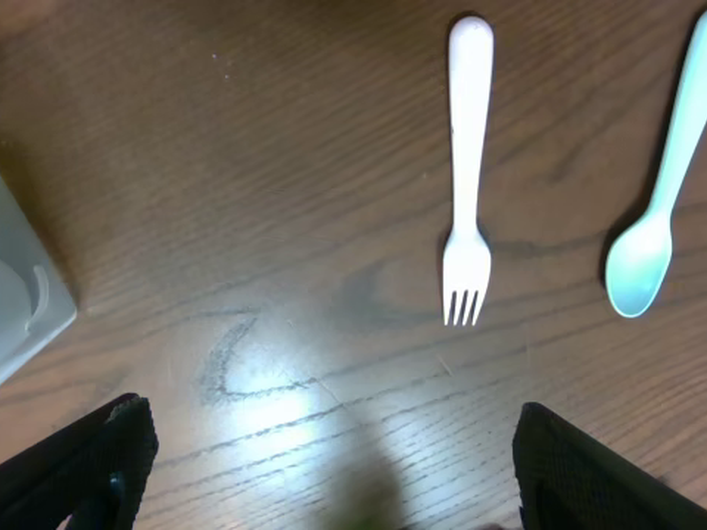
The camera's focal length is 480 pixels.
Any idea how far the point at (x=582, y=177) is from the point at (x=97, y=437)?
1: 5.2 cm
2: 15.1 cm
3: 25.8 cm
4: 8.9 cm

3

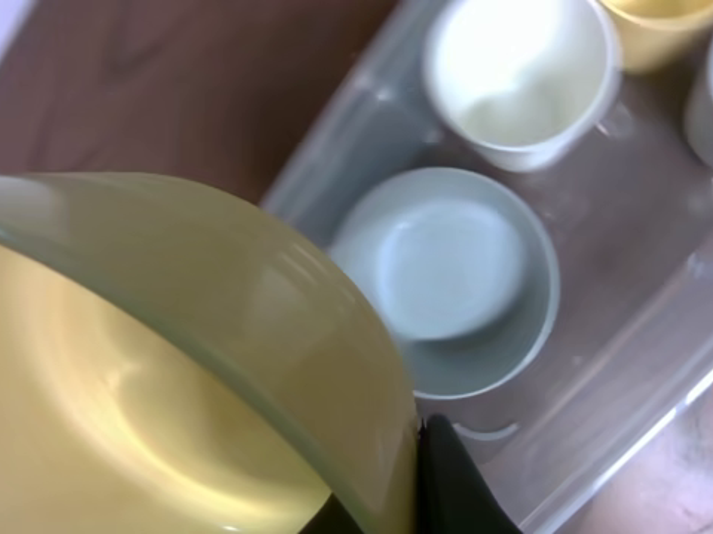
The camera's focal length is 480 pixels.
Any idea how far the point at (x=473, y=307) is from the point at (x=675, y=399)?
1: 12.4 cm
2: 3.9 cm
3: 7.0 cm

1

